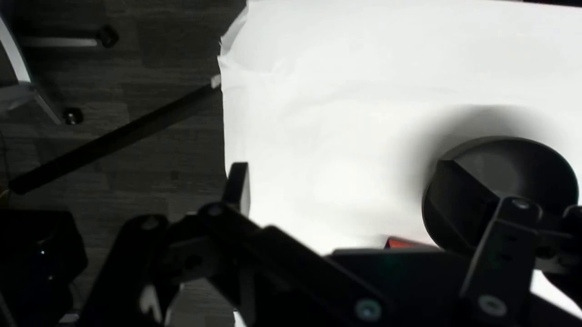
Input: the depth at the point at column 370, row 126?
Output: Its depth is about 44.9 centimeters.
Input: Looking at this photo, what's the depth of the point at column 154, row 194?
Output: The point at column 154, row 194 sits about 165.3 centimeters away.
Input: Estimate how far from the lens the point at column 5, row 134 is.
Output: Maybe 160.3 centimeters.
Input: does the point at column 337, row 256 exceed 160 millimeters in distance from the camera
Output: No.
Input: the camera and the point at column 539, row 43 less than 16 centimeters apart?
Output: No.
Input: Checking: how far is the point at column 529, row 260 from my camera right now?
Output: The camera is 8.8 centimeters from the point at column 529, row 260.
